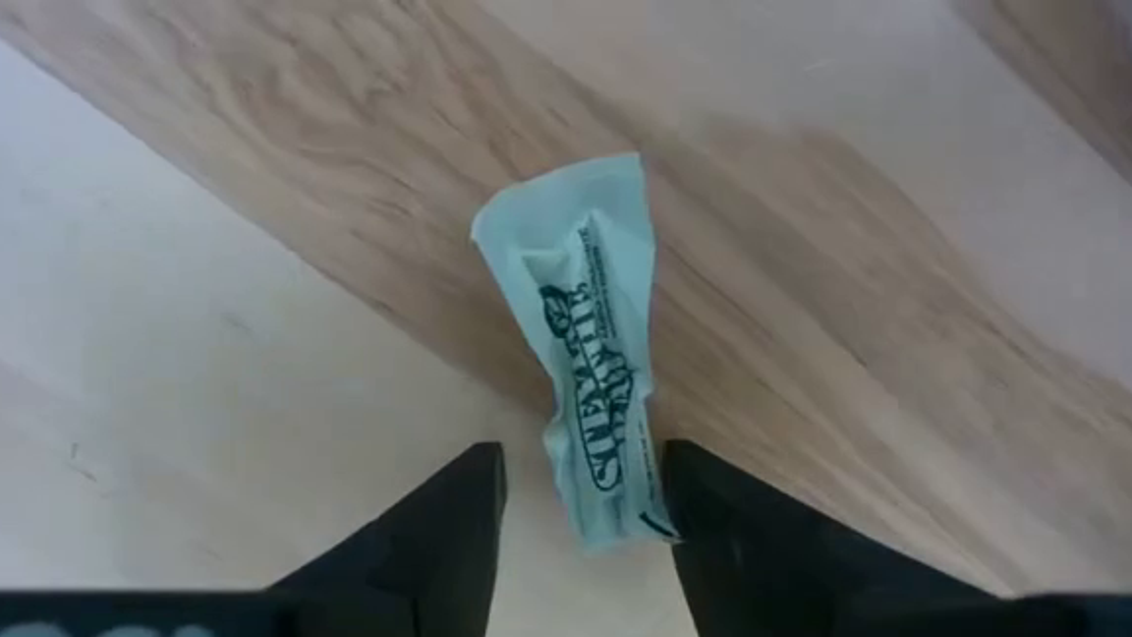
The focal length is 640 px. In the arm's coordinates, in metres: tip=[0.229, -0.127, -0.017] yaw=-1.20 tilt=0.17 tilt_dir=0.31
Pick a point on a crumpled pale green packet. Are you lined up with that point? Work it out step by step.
Crumpled pale green packet: pixel (596, 345)
Going straight down, the gripper lands at: (584, 472)
Gap right in the image: about 0.002 m
Gap up in the image: about 0.024 m
Image right, in the arm's axes = (cos(yaw), sin(yaw)) = (cos(-1.20), sin(-1.20)) = (0.362, -0.932)
Image up, in the arm's axes = (-sin(yaw), cos(yaw)) = (0.932, 0.362)
Move = gap right * image right + gap up * image up = 0.002 * (0.362, -0.932) + 0.024 * (0.932, 0.362) = (0.023, 0.007) m
Target = tip + move = (0.229, -0.127) + (0.023, 0.007) = (0.252, -0.120) m
Length of the move = sqrt(0.023^2 + 0.007^2) = 0.024 m
Lined up (within 0.02 m)? 0.024 >= 0.02, so no
